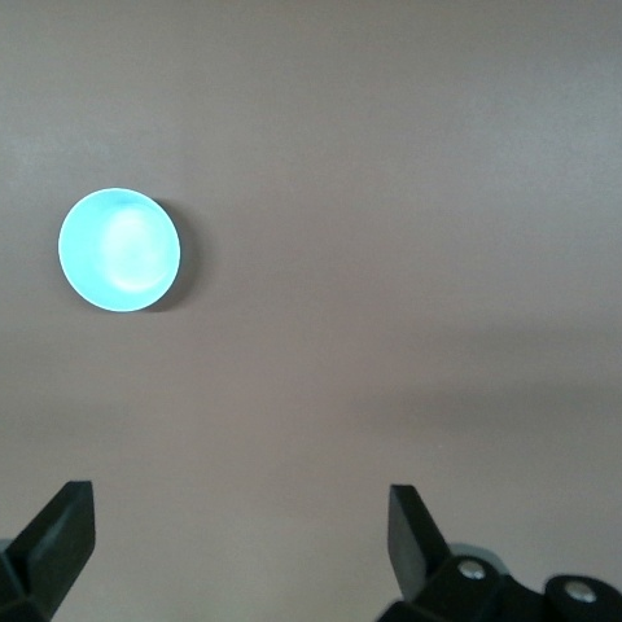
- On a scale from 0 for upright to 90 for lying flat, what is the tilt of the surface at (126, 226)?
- 87°
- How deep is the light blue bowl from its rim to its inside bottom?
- 3.9 centimetres
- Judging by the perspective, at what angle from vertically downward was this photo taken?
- 10°
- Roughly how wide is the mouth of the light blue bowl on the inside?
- 10.8 centimetres
